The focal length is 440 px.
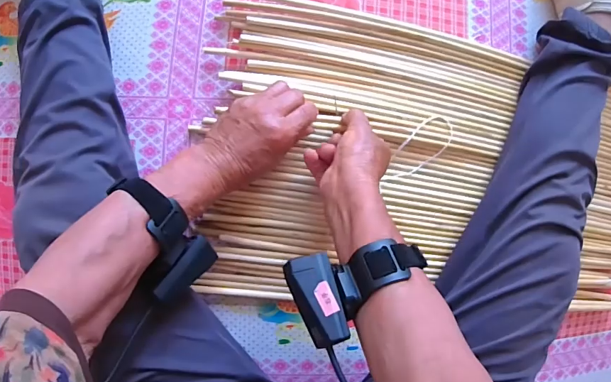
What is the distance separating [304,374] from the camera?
1.629ft

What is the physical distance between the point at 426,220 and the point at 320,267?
0.22 m

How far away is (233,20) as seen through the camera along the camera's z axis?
452 millimetres

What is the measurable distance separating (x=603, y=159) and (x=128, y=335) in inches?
24.73

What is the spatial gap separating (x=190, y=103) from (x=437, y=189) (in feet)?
0.98

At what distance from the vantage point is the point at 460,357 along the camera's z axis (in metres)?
0.27

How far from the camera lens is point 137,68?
0.46 metres

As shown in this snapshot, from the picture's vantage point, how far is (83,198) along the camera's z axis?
34.8cm

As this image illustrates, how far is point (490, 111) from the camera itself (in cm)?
49.9

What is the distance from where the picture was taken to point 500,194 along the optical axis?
0.45 meters

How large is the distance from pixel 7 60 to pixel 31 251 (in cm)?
27.7

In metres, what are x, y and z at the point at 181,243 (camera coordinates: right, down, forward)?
(-0.108, 0.045, 0.367)

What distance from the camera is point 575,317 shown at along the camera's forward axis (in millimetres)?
532

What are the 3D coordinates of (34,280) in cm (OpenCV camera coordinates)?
(-17.9, 5.7, 24.4)

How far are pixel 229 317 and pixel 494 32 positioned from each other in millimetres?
482

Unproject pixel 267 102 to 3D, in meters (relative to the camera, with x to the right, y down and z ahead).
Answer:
(-0.036, -0.083, 0.404)

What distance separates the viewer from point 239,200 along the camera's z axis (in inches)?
18.61

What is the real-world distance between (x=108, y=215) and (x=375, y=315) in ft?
0.69
